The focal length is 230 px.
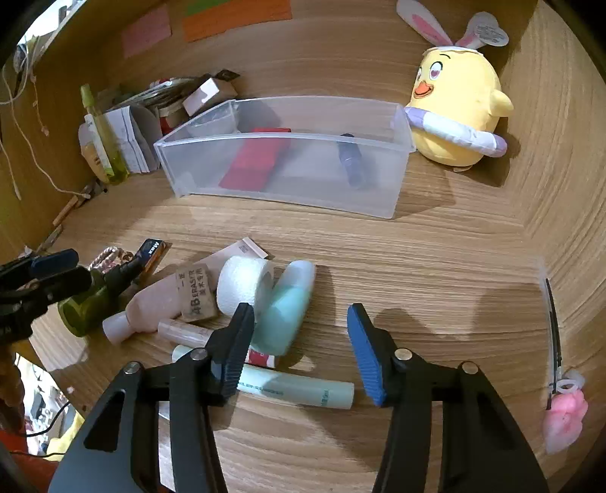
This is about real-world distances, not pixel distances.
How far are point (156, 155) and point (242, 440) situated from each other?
422 millimetres

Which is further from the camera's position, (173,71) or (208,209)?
(173,71)

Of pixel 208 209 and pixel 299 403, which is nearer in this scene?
pixel 299 403

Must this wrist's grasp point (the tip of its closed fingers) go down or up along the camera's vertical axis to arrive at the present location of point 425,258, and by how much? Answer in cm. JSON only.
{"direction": "up", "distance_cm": 3.1}

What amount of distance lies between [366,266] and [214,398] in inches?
5.54

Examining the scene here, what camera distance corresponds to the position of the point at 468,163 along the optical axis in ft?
0.729

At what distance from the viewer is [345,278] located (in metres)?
0.166

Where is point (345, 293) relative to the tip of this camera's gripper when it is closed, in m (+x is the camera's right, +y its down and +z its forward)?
(0.032, -0.008, 0.029)

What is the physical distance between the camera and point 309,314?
0.491 ft

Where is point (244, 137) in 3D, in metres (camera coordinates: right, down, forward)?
(-0.046, -0.097, 0.179)

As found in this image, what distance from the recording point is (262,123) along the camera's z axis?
32.0cm

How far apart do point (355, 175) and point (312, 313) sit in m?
0.112

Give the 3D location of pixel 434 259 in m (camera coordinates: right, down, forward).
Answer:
(0.111, 0.006, 0.168)

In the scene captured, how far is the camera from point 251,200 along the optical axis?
0.790 ft

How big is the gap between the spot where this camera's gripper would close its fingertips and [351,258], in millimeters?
70

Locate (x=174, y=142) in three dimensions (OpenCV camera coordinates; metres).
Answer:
(-0.130, -0.114, 0.200)

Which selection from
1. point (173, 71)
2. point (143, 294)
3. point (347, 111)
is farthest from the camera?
point (173, 71)

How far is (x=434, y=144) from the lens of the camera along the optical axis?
0.740ft

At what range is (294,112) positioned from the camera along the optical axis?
0.958 feet

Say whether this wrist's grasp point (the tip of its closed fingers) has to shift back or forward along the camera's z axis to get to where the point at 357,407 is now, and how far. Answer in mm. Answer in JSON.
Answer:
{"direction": "back", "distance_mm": 23}

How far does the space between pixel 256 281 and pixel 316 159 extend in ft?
0.369

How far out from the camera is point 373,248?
7.17 inches

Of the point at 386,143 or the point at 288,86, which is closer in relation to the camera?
the point at 386,143

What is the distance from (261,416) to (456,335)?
133 mm

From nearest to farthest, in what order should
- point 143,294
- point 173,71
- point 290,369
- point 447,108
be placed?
point 290,369
point 143,294
point 447,108
point 173,71

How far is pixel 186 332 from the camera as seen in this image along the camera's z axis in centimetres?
13.0

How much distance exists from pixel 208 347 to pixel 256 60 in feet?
1.435
